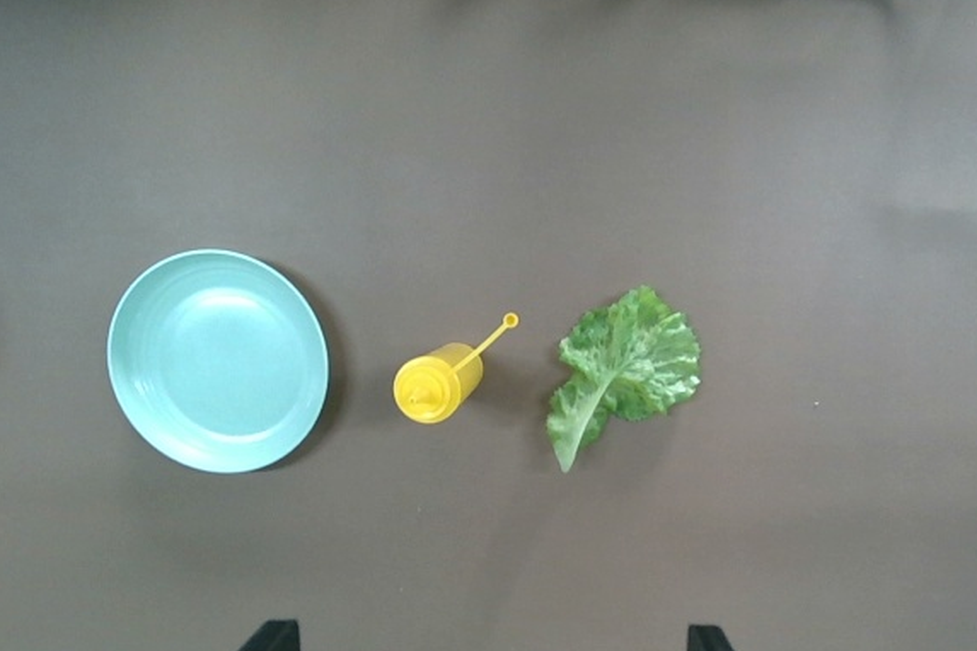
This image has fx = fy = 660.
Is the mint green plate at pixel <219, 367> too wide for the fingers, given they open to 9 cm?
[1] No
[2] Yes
[2] Yes
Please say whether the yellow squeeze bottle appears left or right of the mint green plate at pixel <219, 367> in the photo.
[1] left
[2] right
[2] right
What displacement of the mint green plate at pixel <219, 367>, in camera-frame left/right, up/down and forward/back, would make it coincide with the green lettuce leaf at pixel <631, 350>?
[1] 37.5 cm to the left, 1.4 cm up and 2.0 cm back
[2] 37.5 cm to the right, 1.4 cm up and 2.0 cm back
[2] 37.5 cm to the right, 1.4 cm up and 2.0 cm back
